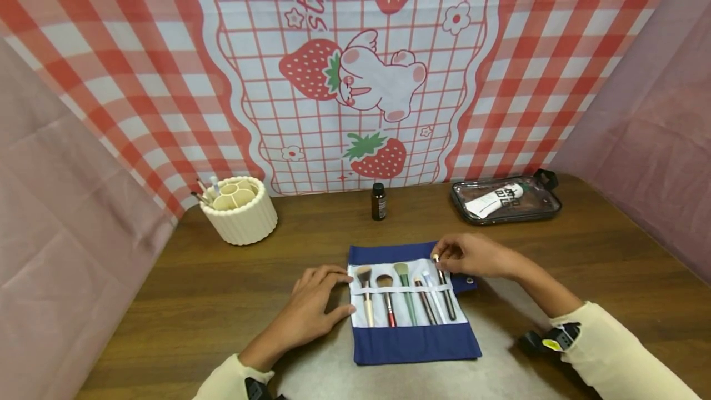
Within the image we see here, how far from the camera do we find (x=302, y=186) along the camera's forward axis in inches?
26.38

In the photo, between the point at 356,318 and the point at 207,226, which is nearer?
the point at 356,318

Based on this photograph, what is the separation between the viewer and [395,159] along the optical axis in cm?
61.7

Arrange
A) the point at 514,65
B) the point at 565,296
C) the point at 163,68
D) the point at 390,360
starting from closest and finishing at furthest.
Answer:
the point at 565,296, the point at 390,360, the point at 163,68, the point at 514,65

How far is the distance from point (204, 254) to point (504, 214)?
639 mm

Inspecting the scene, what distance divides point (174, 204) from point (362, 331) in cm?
51.2

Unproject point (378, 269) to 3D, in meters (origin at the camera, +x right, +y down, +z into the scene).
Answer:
(0.044, 0.145, 0.502)

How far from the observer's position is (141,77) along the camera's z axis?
44.2 cm

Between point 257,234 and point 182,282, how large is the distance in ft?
0.530

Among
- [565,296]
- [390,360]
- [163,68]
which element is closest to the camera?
[565,296]

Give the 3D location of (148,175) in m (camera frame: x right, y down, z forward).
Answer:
(-0.413, -0.054, 0.536)

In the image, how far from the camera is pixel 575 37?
47.8 centimetres

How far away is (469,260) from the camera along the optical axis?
412mm

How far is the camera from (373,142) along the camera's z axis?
0.570 meters

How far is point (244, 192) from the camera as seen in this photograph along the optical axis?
52.4 centimetres

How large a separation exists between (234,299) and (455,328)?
14.78 inches

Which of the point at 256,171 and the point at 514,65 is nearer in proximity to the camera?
the point at 514,65

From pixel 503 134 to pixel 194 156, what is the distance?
0.690 meters

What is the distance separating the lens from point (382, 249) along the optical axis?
527mm

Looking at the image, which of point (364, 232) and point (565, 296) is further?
point (364, 232)

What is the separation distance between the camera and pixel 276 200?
69.1cm

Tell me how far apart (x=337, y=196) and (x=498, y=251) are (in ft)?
1.370

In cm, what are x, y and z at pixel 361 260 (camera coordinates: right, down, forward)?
(1.2, 13.1, 52.1)
